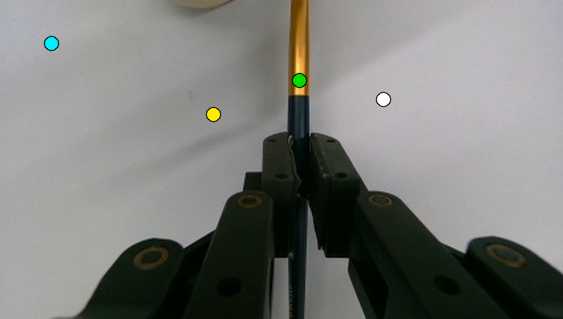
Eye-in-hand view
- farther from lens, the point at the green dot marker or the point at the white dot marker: The point at the white dot marker
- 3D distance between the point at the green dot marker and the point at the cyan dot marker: 10.4 cm
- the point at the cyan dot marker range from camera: 11.6 cm
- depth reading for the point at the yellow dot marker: 12.2 cm
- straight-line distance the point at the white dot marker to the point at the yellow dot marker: 7.4 cm
